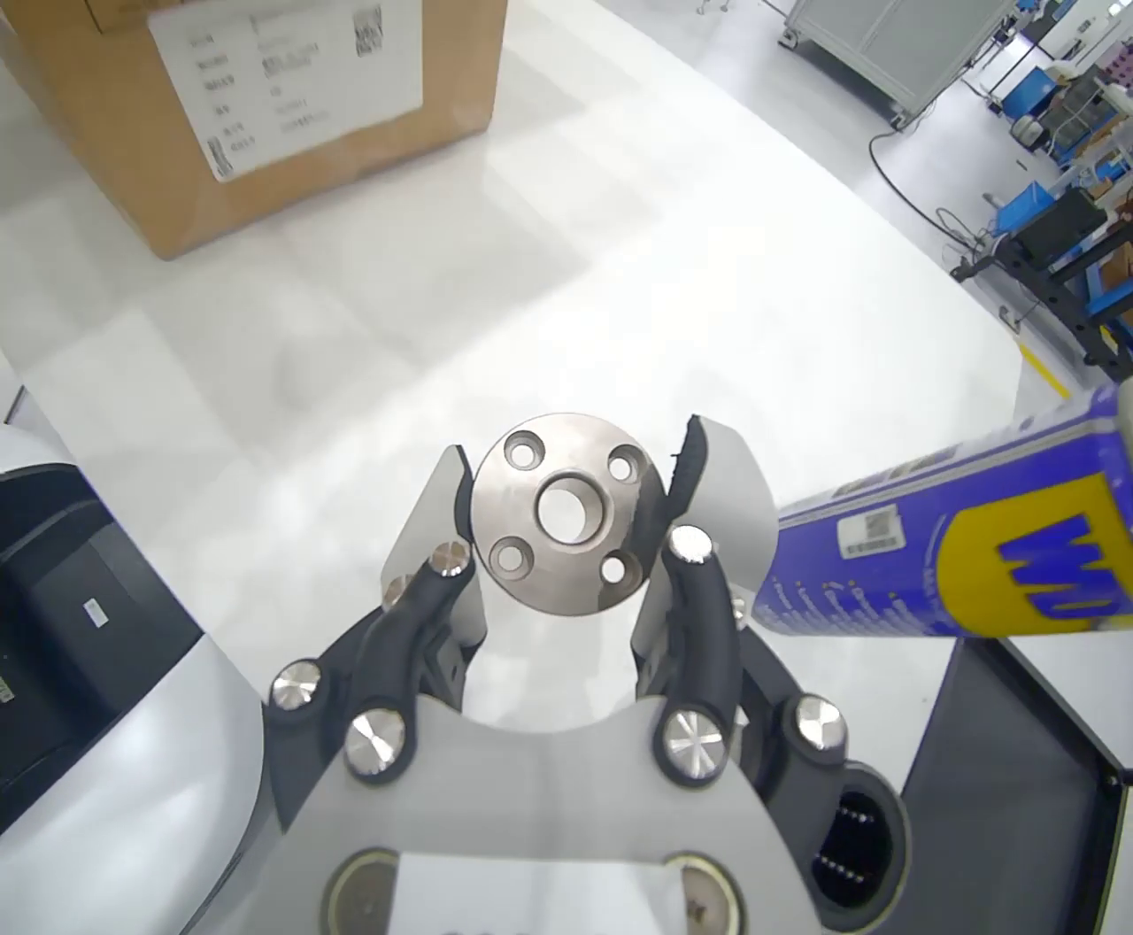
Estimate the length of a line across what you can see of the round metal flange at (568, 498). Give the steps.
Actual size ≈ 5.4 cm
Edges: (568, 413), (568, 614)
Size in pixels = 614 - 413 = 201 px
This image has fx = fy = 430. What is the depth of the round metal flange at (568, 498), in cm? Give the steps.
Distance from the camera = focal length · actual size / size in pixels = 430 · 5.4 / 201 = 11.6 cm
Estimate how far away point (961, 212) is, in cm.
197.4
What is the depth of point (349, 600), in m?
0.180
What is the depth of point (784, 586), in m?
0.184
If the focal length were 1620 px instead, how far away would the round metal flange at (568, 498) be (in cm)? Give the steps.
Distance from the camera = focal length · actual size / size in pixels = 1620 · 5.4 / 201 = 43.5 cm
